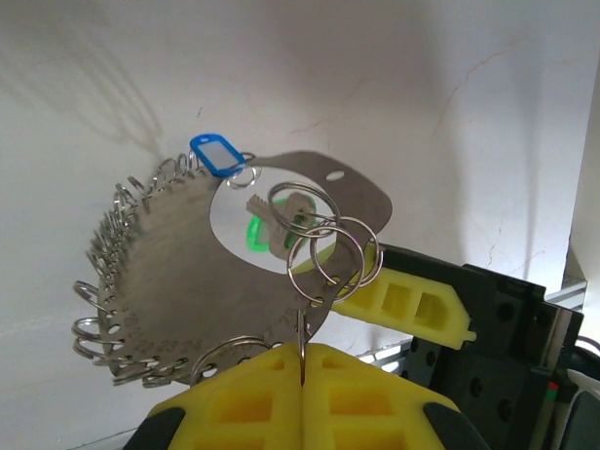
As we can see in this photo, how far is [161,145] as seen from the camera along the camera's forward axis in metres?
0.252

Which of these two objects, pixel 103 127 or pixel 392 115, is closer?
pixel 103 127

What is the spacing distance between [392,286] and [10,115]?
0.223 meters

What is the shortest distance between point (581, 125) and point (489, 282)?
1.755 feet

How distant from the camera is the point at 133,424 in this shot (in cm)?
27.9

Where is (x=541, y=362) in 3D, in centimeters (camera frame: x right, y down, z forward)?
(8.4, 4.8, 13.3)

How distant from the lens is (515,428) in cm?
12.8

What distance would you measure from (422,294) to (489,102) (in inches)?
14.41

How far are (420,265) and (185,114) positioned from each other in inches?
7.64

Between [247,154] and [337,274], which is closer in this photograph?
[337,274]

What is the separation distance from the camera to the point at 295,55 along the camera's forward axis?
290 millimetres

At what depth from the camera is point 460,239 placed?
433mm

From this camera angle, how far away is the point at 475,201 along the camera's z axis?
434 millimetres

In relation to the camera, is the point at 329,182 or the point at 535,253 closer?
the point at 329,182

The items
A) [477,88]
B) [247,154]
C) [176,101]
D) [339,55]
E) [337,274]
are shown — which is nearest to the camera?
[337,274]

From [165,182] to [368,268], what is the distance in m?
0.173

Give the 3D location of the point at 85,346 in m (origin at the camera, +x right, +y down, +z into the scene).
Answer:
(-0.142, 0.080, 0.252)

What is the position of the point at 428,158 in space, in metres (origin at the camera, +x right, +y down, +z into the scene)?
(0.128, -0.067, 0.383)

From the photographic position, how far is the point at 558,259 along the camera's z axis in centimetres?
56.2

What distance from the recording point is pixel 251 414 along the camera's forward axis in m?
0.074

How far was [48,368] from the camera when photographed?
242mm

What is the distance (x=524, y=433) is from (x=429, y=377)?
4.0 cm

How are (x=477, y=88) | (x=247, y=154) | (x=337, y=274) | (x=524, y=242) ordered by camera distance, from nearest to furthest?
(x=337, y=274), (x=247, y=154), (x=477, y=88), (x=524, y=242)
